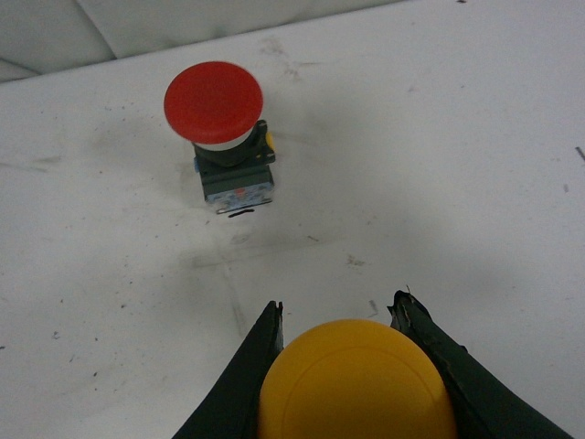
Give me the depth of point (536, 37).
Point (536, 37) appears at a camera distance of 25.2 cm.
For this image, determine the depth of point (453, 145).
Along the camera's viewing axis, point (453, 145) is 21.8 cm out.
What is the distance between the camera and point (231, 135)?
In this image, the depth of point (231, 135) is roughly 13.7 cm.
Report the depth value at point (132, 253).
The photo places point (132, 253) at a depth of 19.3 cm.
